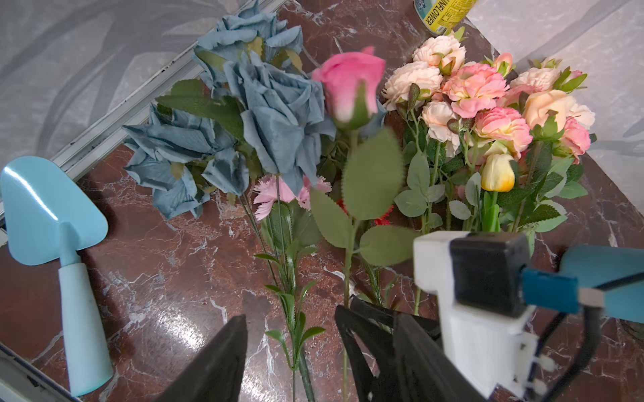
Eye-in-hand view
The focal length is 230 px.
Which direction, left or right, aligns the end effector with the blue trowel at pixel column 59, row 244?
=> left
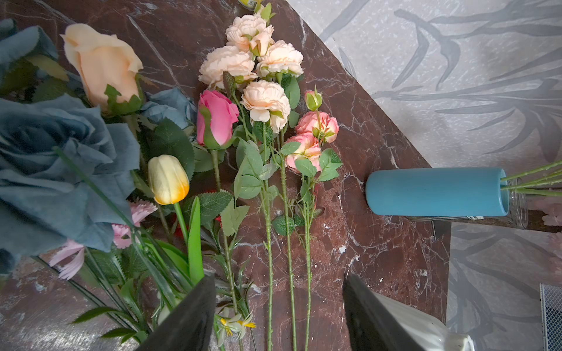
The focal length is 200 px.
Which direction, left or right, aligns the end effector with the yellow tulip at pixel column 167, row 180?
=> left
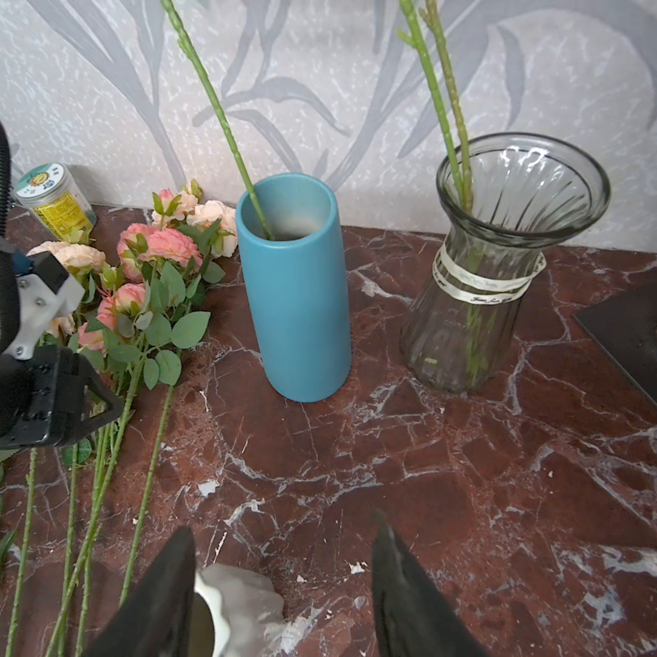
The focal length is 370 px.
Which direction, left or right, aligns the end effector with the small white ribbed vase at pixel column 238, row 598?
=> left
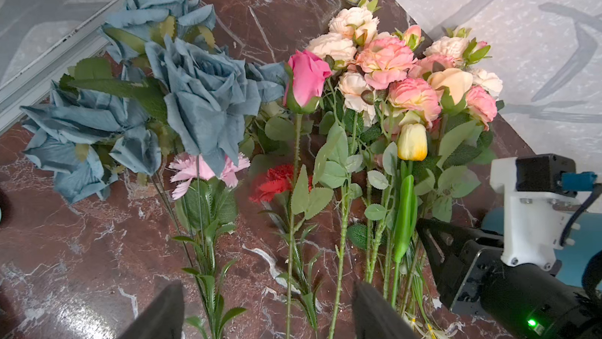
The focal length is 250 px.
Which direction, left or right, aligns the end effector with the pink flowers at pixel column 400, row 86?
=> right
